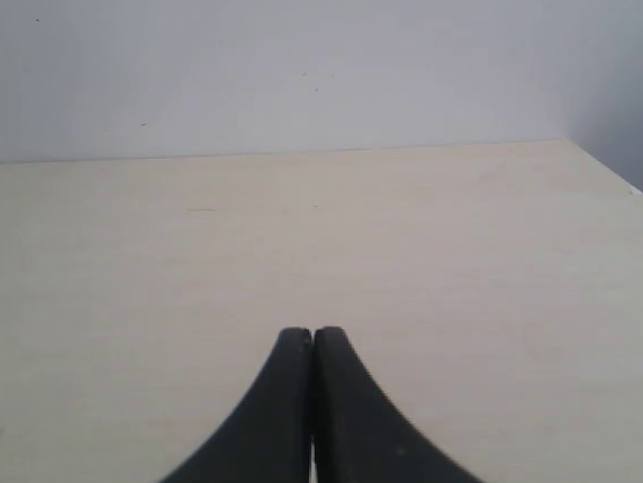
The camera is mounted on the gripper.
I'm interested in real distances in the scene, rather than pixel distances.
The direct distance between point (344, 217) and point (305, 253) works out to 8cm.
Judging by eye, point (418, 100) is 70cm from the camera.
Of point (305, 253) and point (15, 404), the more distant from the viewpoint is point (305, 253).
In the real scene, point (418, 100) and point (15, 404) are separated by 55cm, point to point.
The segment joining point (514, 372) and point (482, 91) has a length of 43cm.
The camera is separated from point (514, 372) by 39cm.
